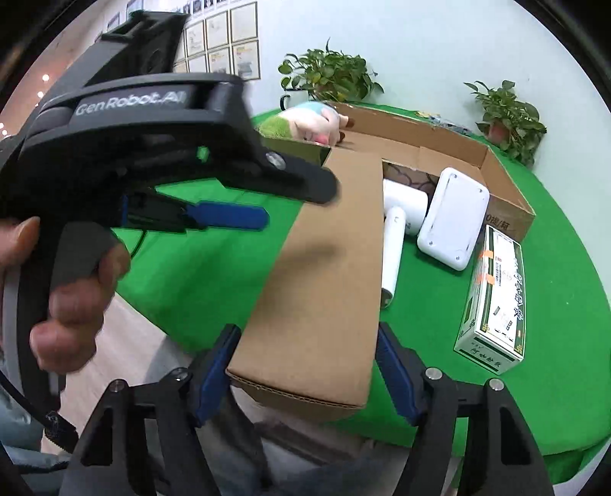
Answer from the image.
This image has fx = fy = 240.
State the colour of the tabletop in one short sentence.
The tabletop is green.
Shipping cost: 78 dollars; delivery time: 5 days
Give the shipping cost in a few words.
78 dollars
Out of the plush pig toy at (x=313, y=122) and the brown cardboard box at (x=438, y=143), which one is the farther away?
the brown cardboard box
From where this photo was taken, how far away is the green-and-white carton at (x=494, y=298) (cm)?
approximately 18.1 centimeters
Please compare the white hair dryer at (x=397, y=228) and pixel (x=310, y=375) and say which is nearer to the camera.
pixel (x=310, y=375)
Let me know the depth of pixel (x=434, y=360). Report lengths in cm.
approximately 18.4 centimeters
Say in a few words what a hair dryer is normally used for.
Drying wet hair
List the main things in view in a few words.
Gripper, cardboard boxes, plush toy, hair dryer, white case, printed carton, potted plants
